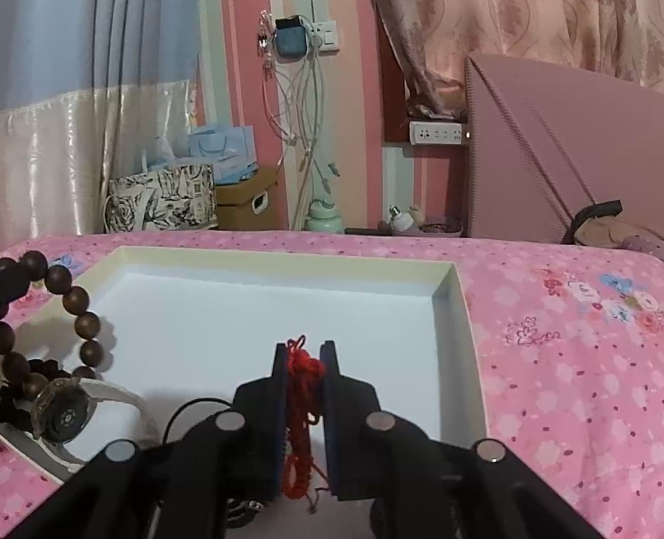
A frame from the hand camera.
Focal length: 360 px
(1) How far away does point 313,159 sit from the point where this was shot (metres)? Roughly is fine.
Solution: The depth is 1.00 metres.
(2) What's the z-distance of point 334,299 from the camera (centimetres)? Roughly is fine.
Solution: It's about 30 centimetres away.
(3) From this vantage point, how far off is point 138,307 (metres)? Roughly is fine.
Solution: Approximately 0.29 metres.
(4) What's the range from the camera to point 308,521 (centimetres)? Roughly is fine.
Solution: I'd say 14 centimetres.
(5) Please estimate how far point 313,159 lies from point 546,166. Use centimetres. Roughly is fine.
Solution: ~65 centimetres
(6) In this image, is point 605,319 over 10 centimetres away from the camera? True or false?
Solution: True
